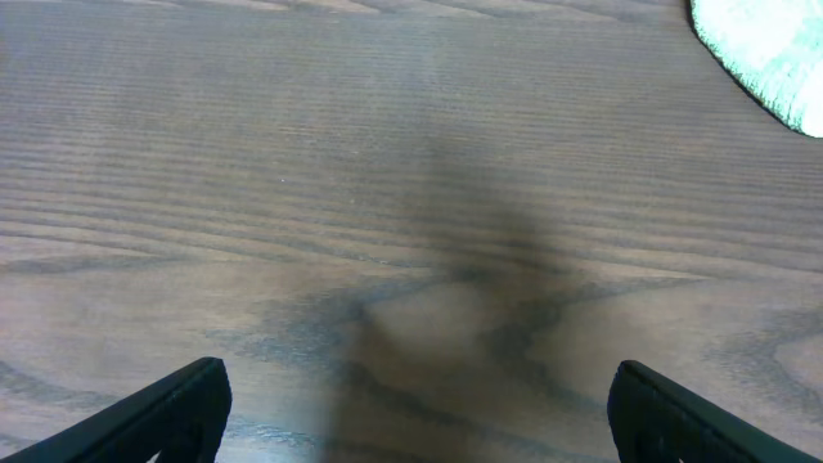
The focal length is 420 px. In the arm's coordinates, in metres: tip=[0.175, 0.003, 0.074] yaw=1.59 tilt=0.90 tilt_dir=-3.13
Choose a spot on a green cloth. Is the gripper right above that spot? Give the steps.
Green cloth: at (761, 34)
Spot straight below the gripper: (408, 403)
Offset right in the picture ≈ 0.223 m
Offset up in the picture ≈ 0.219 m
Picture right, in the arm's axes = (cos(yaw), sin(yaw)) = (cos(1.59), sin(1.59)) = (-0.019, 1.000)
Picture up, in the arm's axes = (-sin(yaw), cos(yaw)) = (-1.000, -0.019)
Move = offset right × picture right + offset up × picture up = 0.223 × (-0.019, 1.000) + 0.219 × (-1.000, -0.019) = (-0.223, 0.219) m
Goal = tip + move = (0.175, 0.003) + (-0.223, 0.219) = (-0.048, 0.222) m
Length of the move = √((-0.223)² + 0.219²) = 0.313 m
Lined up (within 0.02 m)? 0.313 ≥ 0.02, so no
